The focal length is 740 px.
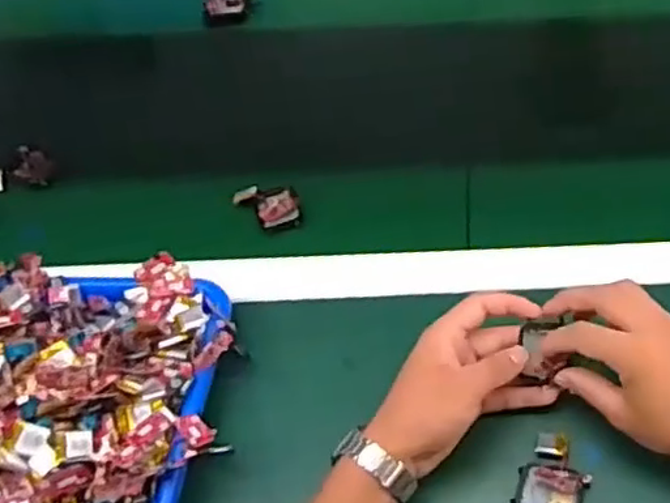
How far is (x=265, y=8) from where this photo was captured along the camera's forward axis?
2.730ft

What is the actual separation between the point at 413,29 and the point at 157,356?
0.454 metres

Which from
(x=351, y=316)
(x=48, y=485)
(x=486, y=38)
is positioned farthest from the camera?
(x=486, y=38)

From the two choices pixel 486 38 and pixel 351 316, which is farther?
pixel 486 38

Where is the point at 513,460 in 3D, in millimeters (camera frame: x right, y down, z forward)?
(121, 143, 486)

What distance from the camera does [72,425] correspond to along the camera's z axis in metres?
0.540

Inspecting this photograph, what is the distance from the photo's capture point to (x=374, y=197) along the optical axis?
638 millimetres

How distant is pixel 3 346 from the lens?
55.8 cm

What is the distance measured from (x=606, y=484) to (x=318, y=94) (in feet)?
1.706

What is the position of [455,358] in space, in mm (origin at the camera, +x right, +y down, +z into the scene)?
(79, 70, 475)

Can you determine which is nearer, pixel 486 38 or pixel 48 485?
pixel 48 485

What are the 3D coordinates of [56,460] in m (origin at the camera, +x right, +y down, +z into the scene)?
(-0.166, 0.133, 0.526)

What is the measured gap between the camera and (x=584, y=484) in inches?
18.29

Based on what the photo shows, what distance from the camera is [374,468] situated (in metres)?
0.452

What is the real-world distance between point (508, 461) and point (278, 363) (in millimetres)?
191

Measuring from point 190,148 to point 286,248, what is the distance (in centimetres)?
18.6

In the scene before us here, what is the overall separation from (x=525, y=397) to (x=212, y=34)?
1.622 ft

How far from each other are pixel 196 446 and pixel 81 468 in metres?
0.068

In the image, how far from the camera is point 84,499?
521mm

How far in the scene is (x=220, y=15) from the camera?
83.8cm

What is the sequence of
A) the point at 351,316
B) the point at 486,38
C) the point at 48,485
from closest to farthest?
1. the point at 48,485
2. the point at 351,316
3. the point at 486,38

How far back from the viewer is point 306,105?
0.824 m
